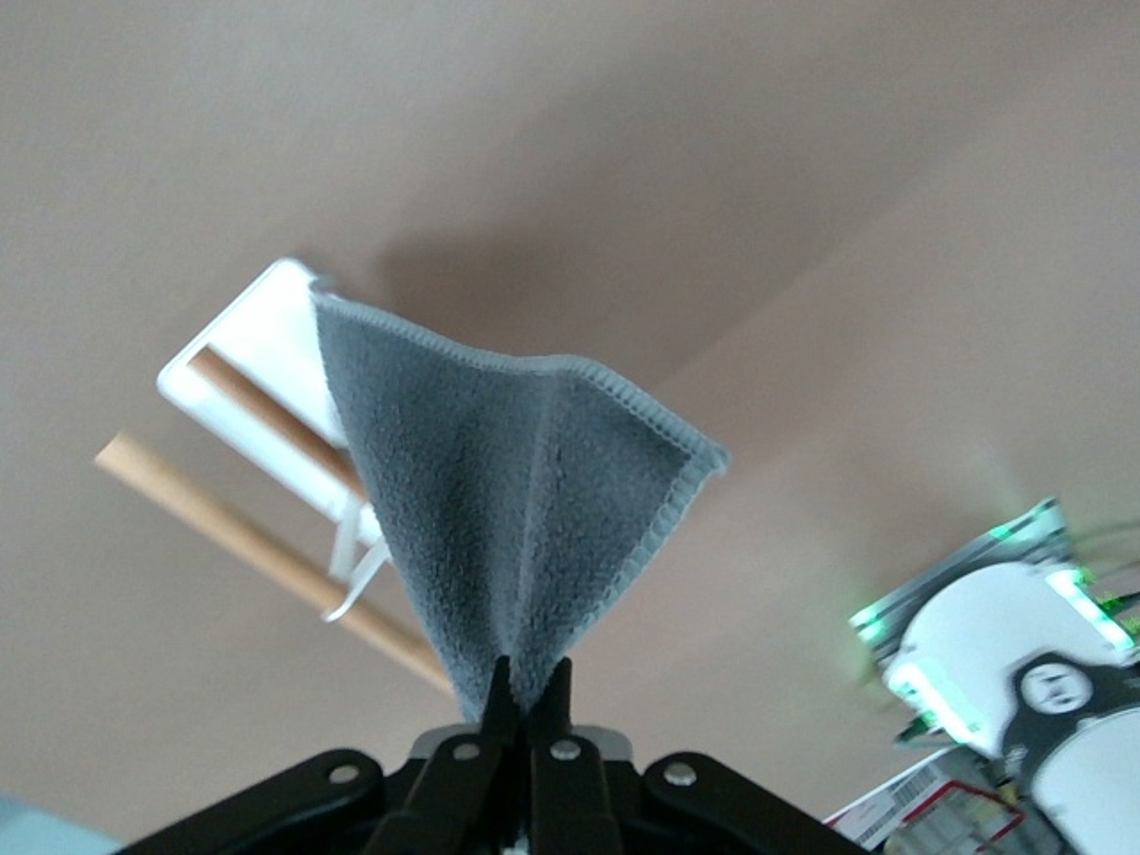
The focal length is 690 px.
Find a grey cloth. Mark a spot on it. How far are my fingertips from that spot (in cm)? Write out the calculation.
Where the fingertips would meet: at (532, 696), depth ~ 16.4 cm
Grey cloth: at (528, 480), depth ~ 18.1 cm
Forward = object depth - fingertip depth = 18.1 - 16.4 = 1.7 cm
Right of the fingertips ~ -0.2 cm
Down from the fingertips ~ -5.0 cm
Straight-line distance = sqrt(forward**2 + right**2 + down**2) = sqrt(1.7**2 + (-0.2)**2 + (-5.0)**2) = 5.3 cm
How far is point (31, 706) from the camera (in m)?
0.473
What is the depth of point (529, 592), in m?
0.167
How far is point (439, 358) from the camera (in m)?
0.185
